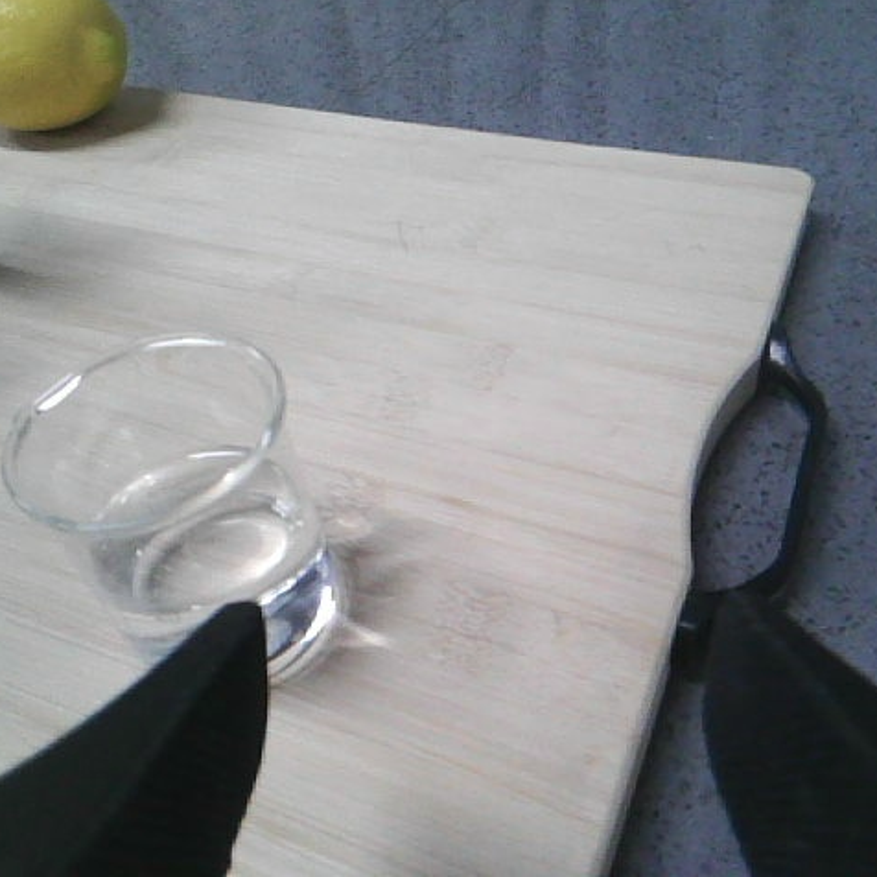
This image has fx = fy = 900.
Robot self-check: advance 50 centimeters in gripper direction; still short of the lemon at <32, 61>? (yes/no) No
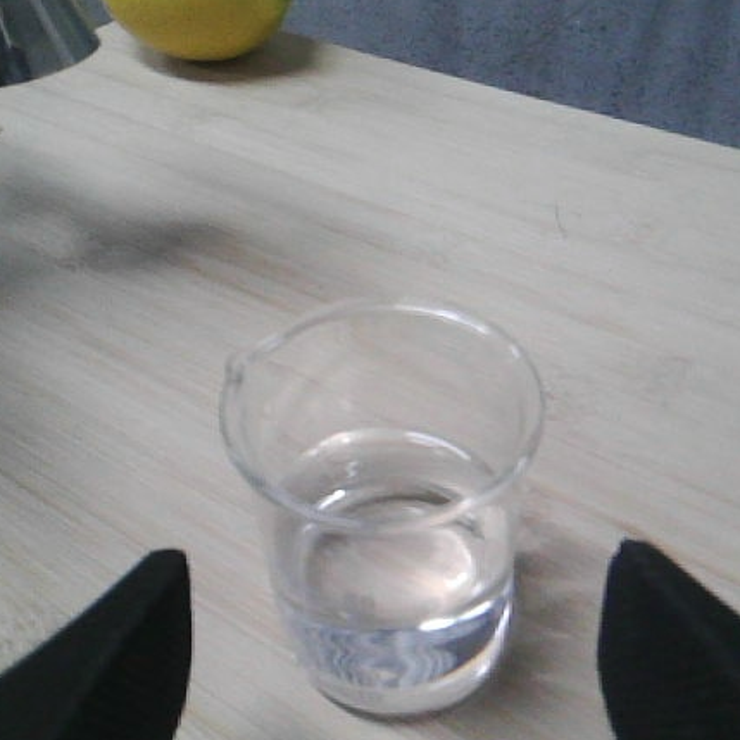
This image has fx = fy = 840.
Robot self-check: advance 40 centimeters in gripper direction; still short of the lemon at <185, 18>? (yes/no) No
